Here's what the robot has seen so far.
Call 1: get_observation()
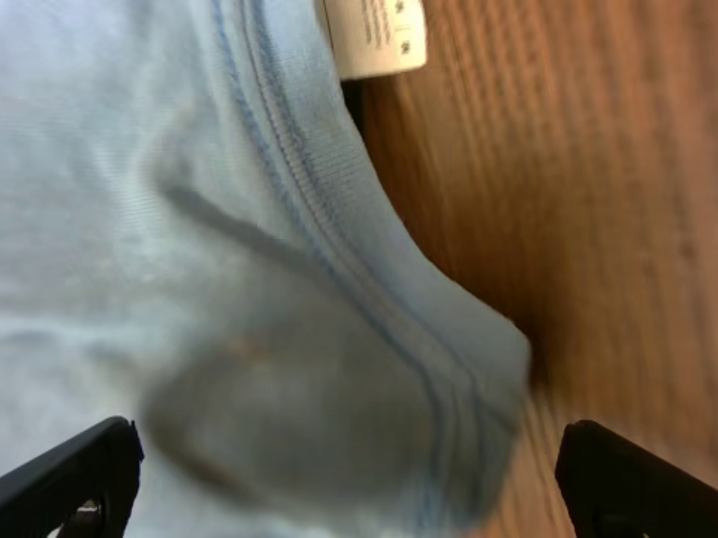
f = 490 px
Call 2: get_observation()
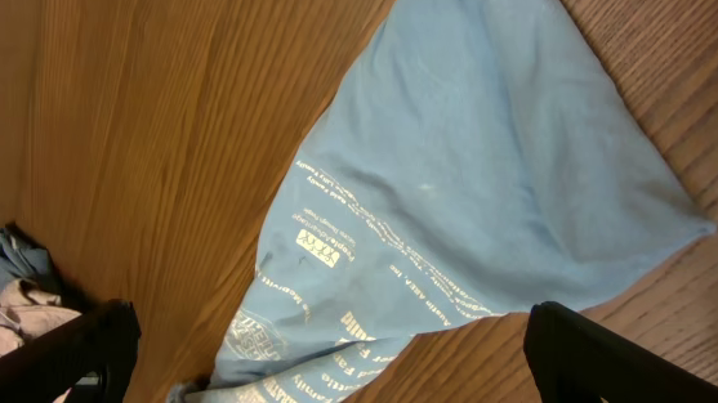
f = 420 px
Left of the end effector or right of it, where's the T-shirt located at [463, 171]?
Right.
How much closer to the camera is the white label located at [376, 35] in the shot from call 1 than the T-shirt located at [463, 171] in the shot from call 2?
0.171 meters.
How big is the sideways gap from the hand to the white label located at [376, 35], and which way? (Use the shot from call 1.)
0.006 meters right.
